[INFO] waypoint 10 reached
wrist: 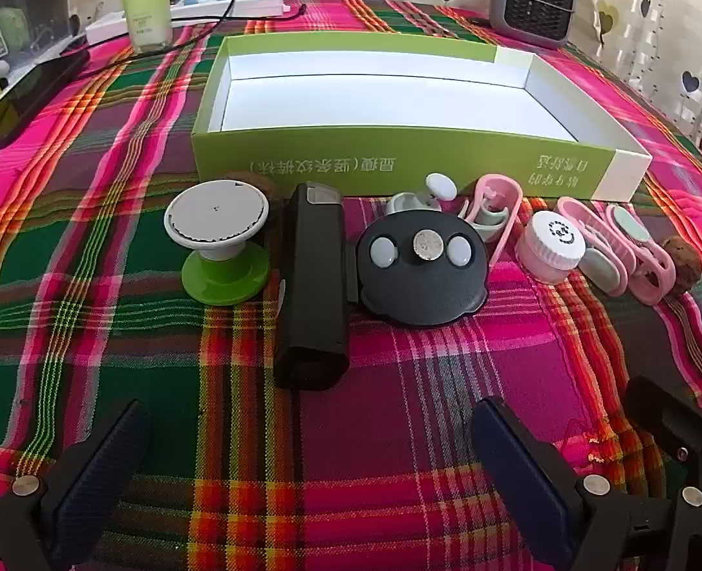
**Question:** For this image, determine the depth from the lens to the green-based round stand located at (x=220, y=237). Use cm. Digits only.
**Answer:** 11.5

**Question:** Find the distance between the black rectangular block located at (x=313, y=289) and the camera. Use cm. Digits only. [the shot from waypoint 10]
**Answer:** 11.0

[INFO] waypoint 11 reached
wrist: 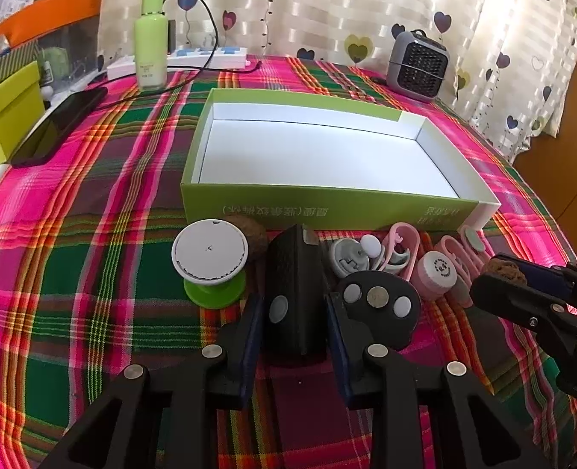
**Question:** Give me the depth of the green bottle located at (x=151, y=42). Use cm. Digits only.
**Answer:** 23.6

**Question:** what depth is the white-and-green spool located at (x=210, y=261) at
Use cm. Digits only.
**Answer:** 10.7

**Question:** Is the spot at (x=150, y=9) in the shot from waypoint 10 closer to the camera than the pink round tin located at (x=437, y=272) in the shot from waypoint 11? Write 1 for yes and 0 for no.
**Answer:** 0

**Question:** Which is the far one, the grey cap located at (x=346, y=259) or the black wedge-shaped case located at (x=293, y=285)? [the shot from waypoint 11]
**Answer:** grey cap

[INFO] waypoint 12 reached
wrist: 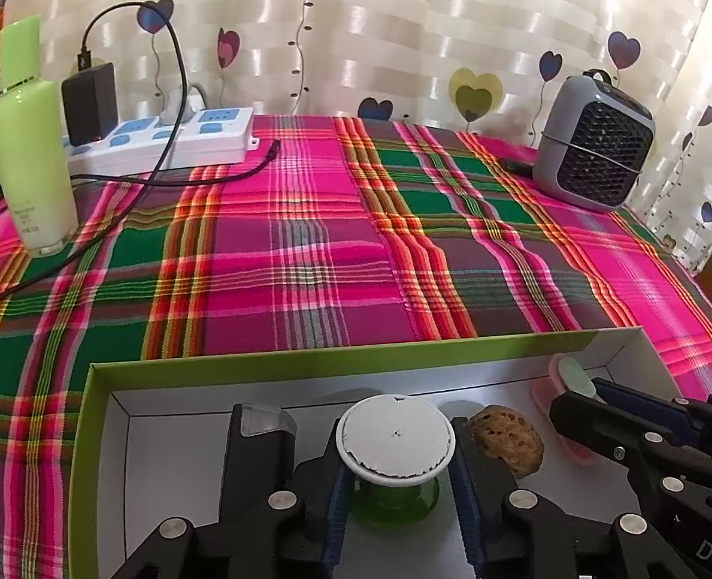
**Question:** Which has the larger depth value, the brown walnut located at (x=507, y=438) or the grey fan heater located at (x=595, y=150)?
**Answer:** grey fan heater

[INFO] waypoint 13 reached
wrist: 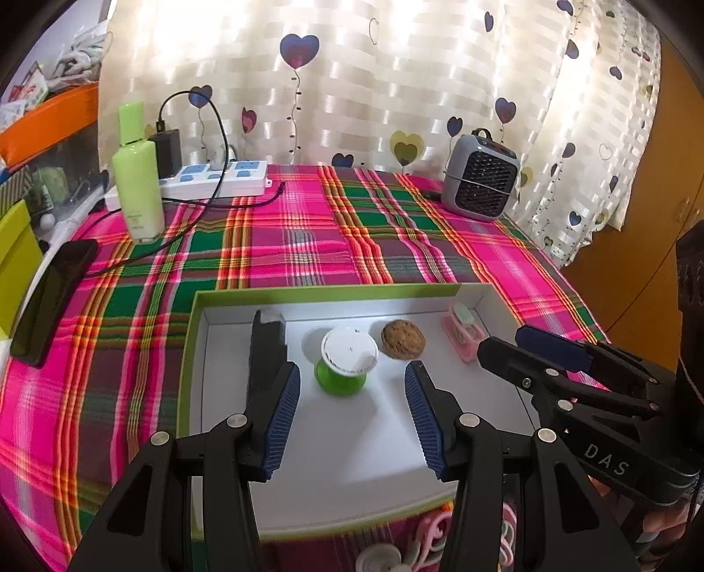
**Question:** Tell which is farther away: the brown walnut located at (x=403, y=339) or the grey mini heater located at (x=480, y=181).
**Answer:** grey mini heater

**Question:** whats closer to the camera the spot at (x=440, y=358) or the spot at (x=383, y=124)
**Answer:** spot at (x=440, y=358)

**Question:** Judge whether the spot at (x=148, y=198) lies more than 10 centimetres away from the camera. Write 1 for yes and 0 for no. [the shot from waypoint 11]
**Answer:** 1

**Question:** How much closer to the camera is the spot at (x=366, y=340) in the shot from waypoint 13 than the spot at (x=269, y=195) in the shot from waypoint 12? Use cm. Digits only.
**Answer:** 7.6

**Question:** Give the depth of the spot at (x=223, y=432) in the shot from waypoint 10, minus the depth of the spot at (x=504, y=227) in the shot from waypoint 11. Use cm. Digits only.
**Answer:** -10.2

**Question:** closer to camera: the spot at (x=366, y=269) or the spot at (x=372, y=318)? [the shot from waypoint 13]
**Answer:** spot at (x=372, y=318)

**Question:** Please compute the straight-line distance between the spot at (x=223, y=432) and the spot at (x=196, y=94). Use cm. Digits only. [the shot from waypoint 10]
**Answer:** 22.6

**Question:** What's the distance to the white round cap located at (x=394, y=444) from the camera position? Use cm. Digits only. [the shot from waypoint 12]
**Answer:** 9.2

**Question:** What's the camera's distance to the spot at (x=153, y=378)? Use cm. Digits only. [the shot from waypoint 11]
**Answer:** 6.6

